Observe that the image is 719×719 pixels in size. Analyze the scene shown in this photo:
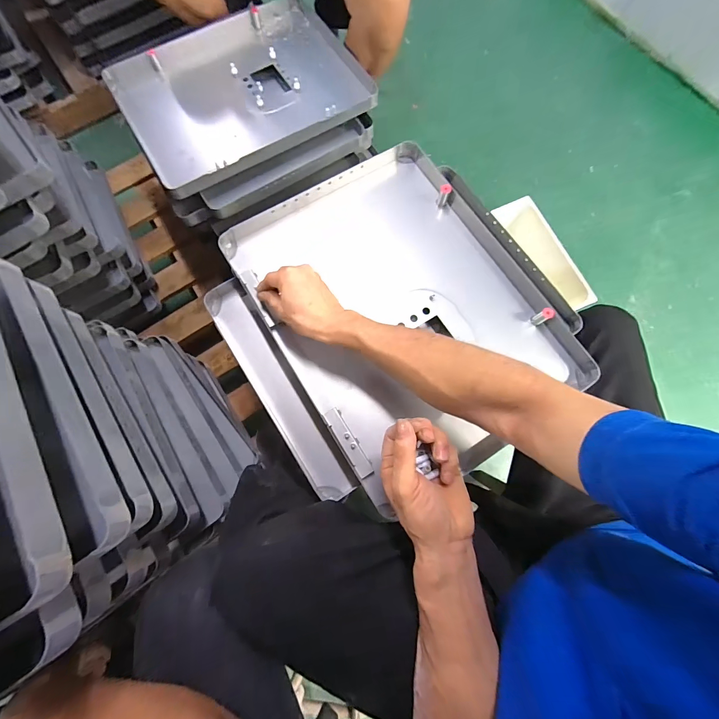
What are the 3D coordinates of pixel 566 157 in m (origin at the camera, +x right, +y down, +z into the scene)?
(0.638, -0.622, 1.039)

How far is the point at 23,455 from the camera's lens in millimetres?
253

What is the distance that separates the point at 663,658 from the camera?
21.8 cm

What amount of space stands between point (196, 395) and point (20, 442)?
401 mm

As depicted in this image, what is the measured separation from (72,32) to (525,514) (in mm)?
1610

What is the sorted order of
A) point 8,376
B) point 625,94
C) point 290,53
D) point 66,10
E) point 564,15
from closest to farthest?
point 8,376 < point 290,53 < point 66,10 < point 625,94 < point 564,15

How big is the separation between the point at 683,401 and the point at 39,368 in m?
1.405

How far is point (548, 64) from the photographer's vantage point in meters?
1.175

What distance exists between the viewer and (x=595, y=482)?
24.5 centimetres

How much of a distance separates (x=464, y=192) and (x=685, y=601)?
560 millimetres

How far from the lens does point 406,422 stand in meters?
0.308

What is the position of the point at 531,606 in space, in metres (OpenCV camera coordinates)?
(0.168, 0.241, 0.329)

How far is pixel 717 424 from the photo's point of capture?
0.915 meters

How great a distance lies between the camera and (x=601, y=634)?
0.860ft

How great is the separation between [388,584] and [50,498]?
305mm

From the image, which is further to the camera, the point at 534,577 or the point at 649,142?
the point at 649,142

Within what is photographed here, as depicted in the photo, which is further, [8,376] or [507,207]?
[507,207]

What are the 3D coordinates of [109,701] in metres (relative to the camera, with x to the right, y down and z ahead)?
(-0.225, 0.309, 0.304)

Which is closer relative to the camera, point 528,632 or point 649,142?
point 528,632

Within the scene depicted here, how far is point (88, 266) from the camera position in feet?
2.199

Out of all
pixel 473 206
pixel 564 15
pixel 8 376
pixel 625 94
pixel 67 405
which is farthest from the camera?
pixel 564 15

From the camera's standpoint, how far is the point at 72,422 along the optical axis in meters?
0.321

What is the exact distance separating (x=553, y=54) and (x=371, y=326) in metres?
1.459
